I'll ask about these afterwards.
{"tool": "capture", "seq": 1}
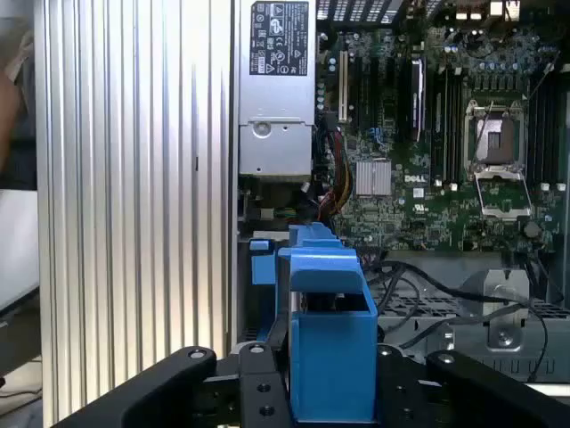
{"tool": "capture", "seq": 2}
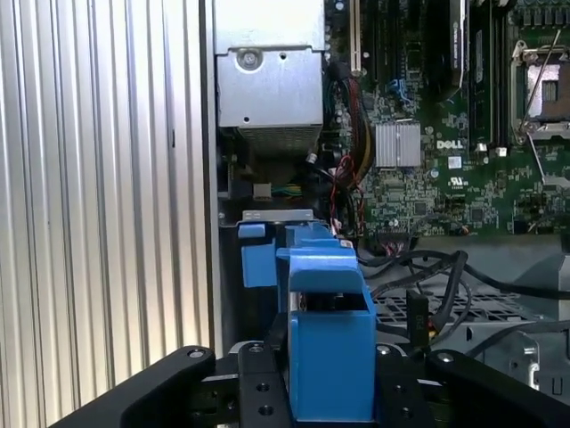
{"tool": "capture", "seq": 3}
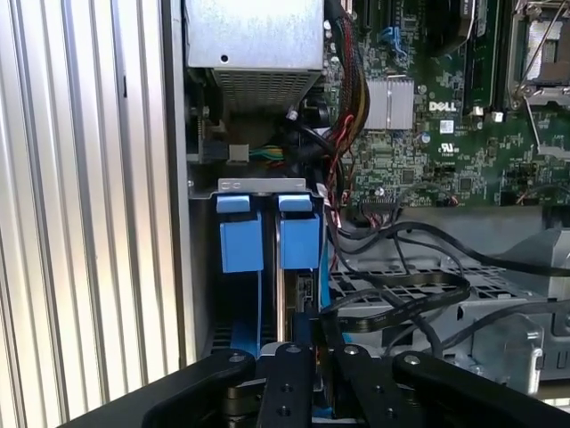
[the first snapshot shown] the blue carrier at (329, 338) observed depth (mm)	96
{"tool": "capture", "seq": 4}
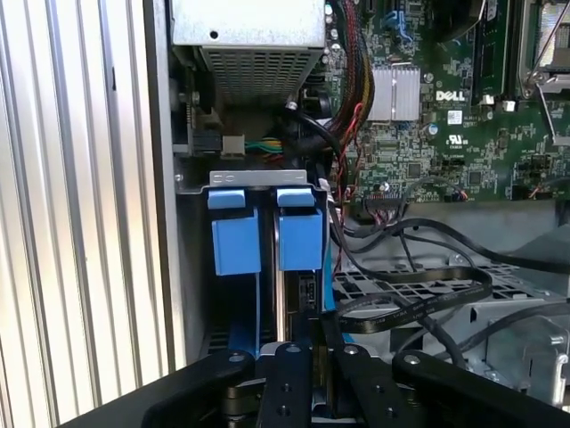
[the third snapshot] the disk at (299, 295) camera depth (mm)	193
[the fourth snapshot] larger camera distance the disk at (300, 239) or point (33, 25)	point (33, 25)
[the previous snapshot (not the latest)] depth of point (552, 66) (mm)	324
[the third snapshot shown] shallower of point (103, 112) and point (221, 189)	point (221, 189)
